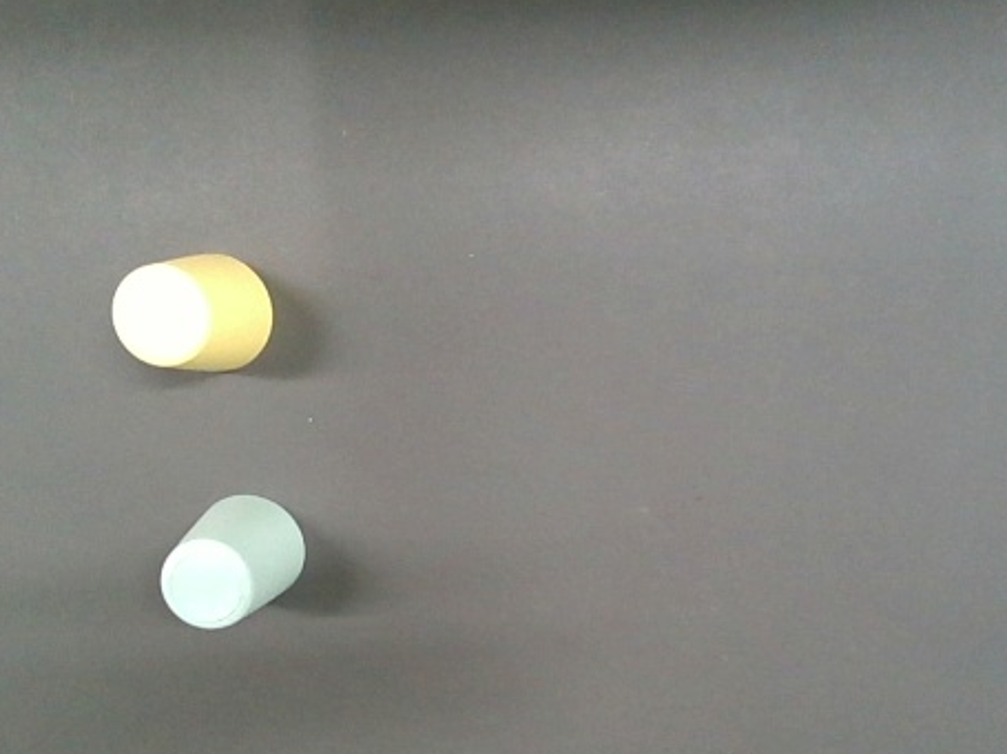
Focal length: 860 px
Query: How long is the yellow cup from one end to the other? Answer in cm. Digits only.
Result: 9.9
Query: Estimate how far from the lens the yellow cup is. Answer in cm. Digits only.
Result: 47.6
